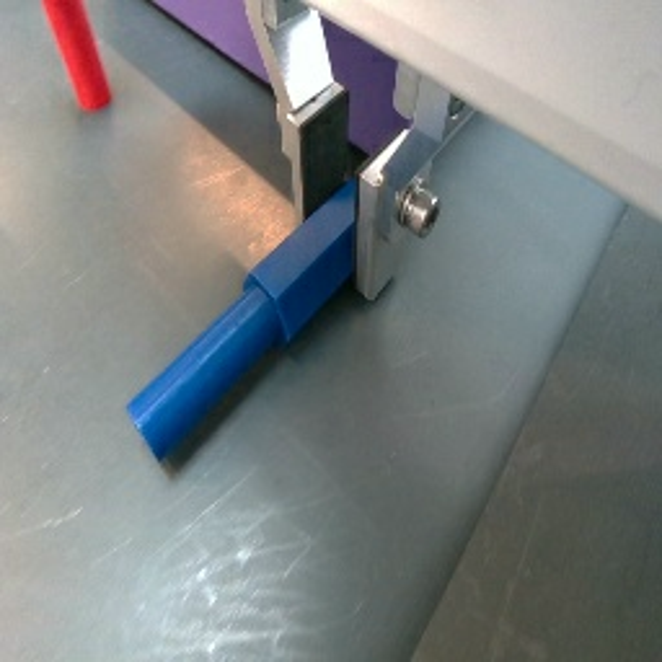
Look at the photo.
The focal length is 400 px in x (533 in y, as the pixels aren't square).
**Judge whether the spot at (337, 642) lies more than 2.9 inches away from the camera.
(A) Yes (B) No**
A

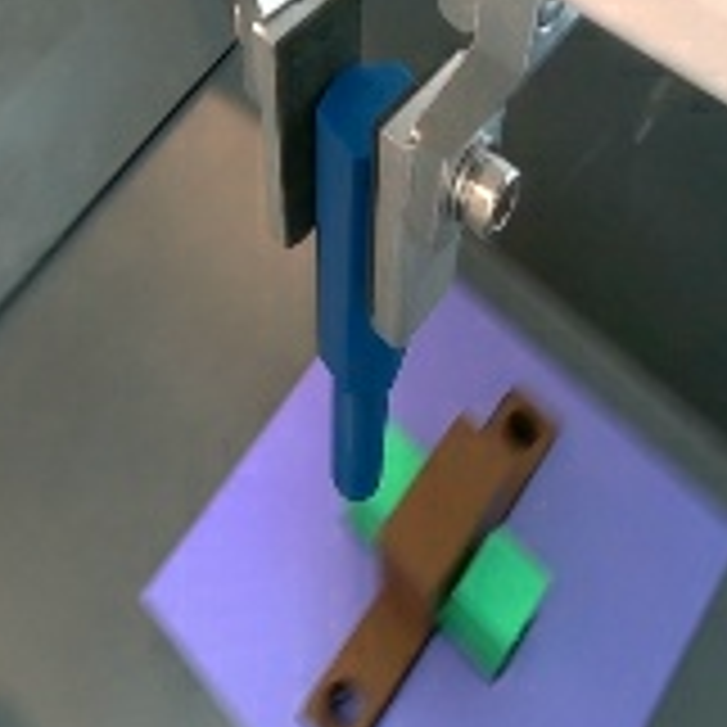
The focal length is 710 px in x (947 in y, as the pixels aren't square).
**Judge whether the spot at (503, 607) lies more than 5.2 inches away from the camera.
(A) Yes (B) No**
A

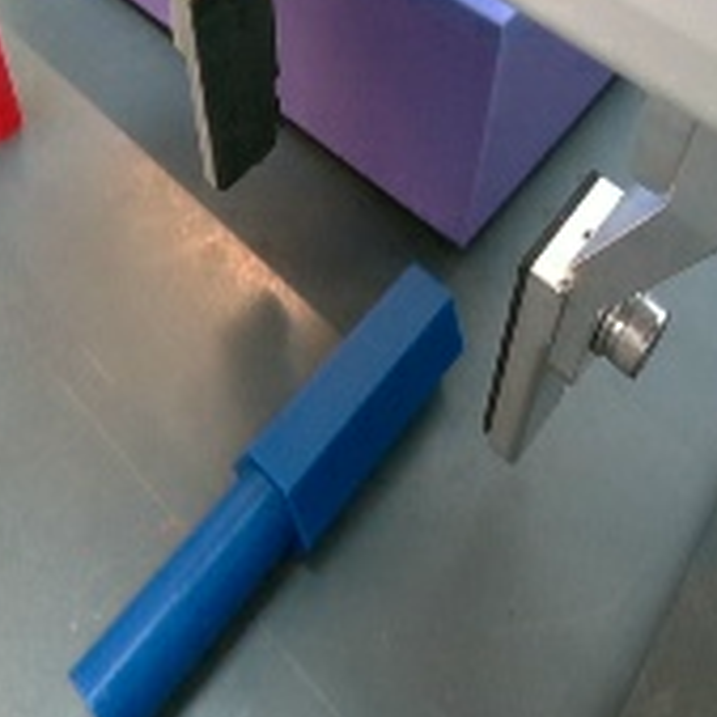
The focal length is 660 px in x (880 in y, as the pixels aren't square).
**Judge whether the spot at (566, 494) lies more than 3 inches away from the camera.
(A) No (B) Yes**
B

